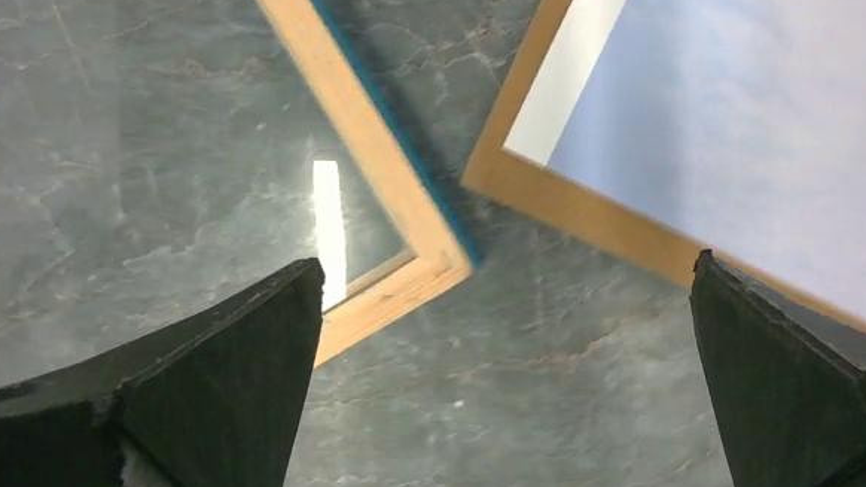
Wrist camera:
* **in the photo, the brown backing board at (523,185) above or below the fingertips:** Above.
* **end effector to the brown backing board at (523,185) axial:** 0.07 metres.
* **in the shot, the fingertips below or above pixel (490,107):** Below.
